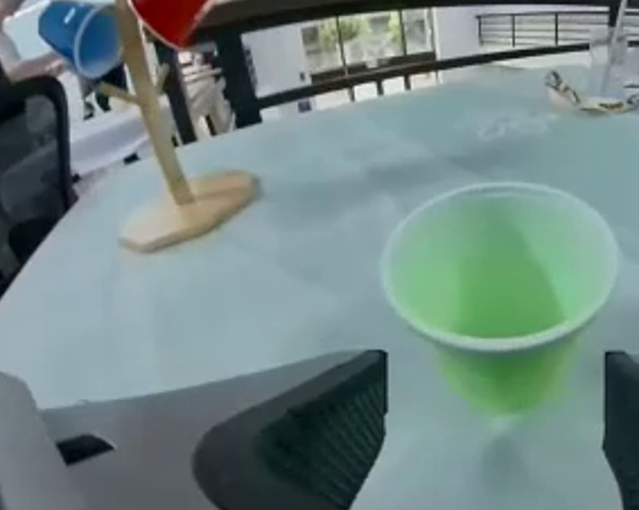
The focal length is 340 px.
From the camera's viewpoint, the closer of the spot at column 233, row 165 and the spot at column 249, row 454 is the spot at column 249, row 454.
As far as I can tell, the spot at column 348, row 461 is 8.8cm from the camera.
The vector from the spot at column 613, row 44 to the spot at column 405, row 188 has a length of 39.9cm.
The spot at column 305, row 231 has a depth from the camera of 30.8cm.
Of the spot at column 613, row 44 and the spot at column 554, row 425, nearest the camera position is the spot at column 554, row 425.
The spot at column 405, row 188 is at a depth of 32.1cm.
